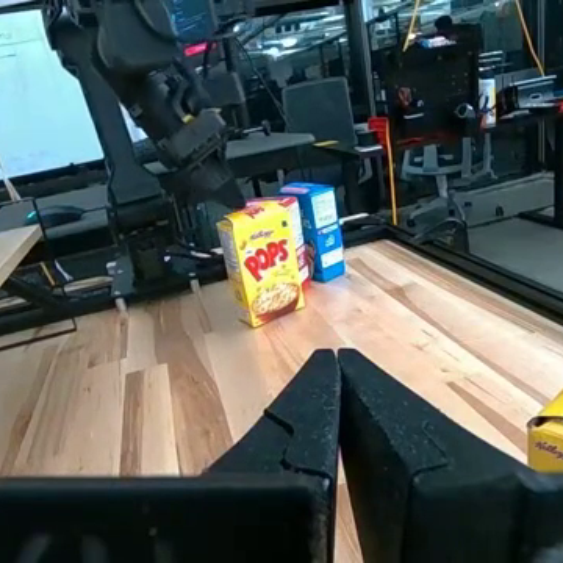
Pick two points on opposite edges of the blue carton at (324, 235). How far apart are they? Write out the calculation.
True span: about 13.2 cm
Edges: (304, 183), (339, 274)
Apparent span = sqrt((339 - 304)^2 + (274 - 183)^2) = 97 px
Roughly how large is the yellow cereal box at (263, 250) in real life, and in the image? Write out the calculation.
True span: about 13.7 cm
Edges: (253, 203), (277, 316)
Apparent span = sqrt((277 - 253)^2 + (316 - 203)^2) = 116 px
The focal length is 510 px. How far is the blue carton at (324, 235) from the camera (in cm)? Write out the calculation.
Distance = focal length * true span / apparent span = 510 * 13.2 / 97 = 69.4 cm
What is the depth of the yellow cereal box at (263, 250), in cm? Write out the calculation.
Distance = focal length * true span / apparent span = 510 * 13.7 / 116 = 60.2 cm
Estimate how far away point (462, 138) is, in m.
2.463
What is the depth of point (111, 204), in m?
0.676
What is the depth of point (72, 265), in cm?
106.7
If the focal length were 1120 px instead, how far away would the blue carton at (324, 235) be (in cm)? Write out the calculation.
Distance = focal length * true span / apparent span = 1120 * 13.2 / 97 = 152.4 cm
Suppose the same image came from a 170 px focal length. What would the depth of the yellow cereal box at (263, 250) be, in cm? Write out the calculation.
Distance = focal length * true span / apparent span = 170 * 13.7 / 116 = 20.1 cm
